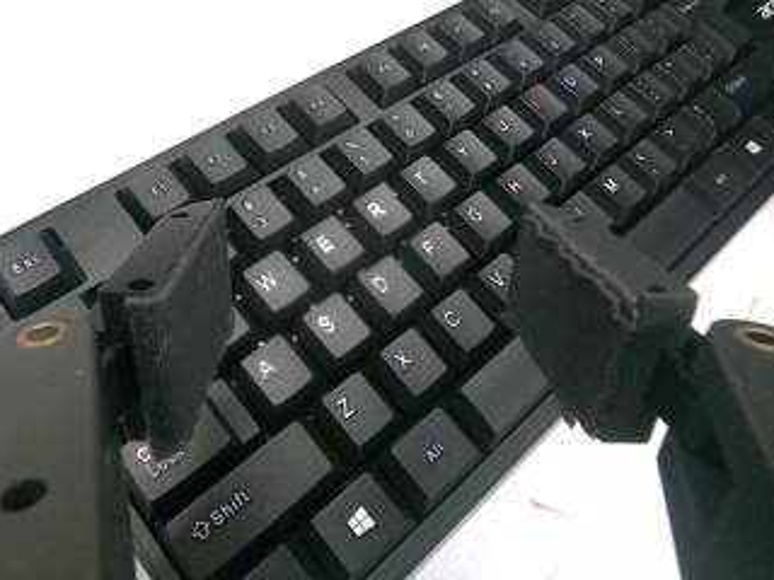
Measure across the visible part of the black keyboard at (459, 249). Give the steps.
True size: about 13.2 cm
Endpoints: (358, 53), (550, 425)
Apparent size = sqrt((550 - 358)^2 + (425 - 53)^2) = 419 px
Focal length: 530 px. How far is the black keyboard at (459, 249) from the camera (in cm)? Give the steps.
Depth = focal length * true size / apparent size = 530 * 13.2 / 419 = 16.7 cm
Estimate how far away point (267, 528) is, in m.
0.11
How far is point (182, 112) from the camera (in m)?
0.18
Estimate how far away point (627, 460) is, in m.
0.15
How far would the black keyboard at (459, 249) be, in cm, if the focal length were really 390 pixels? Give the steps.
Depth = focal length * true size / apparent size = 390 * 13.2 / 419 = 12.3 cm
